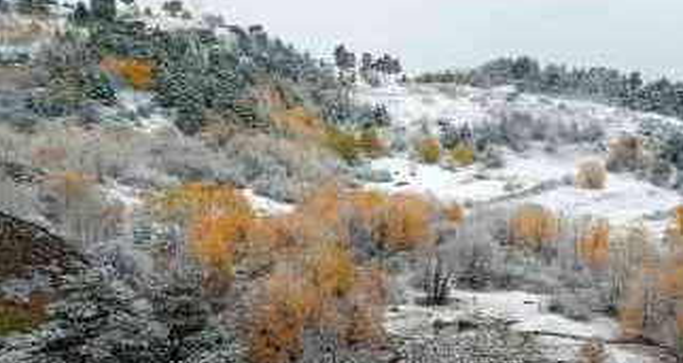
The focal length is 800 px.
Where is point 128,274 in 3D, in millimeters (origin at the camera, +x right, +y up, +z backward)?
(-20696, -9185, -77759)

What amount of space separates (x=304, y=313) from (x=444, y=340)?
13849 millimetres

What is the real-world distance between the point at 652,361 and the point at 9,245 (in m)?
59.4

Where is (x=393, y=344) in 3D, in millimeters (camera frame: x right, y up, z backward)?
(4892, -15343, -73602)

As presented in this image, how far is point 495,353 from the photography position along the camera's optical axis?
6966 cm

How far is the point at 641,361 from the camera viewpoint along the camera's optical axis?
72947mm

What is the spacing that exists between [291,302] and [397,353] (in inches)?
424

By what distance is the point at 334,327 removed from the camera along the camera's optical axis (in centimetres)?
7236

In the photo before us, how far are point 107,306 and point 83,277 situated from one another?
1.45 m

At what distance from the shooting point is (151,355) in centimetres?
3130

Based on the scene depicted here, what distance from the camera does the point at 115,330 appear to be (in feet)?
98.5

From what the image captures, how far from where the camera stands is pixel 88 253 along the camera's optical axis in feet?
261

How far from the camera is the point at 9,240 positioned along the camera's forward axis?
71.0 meters

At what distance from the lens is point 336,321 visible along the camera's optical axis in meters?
72.8

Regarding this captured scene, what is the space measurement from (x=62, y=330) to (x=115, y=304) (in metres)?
2.11

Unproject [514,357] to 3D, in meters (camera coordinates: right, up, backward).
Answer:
(15.24, -15.52, -68.78)

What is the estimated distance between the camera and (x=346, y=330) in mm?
72985
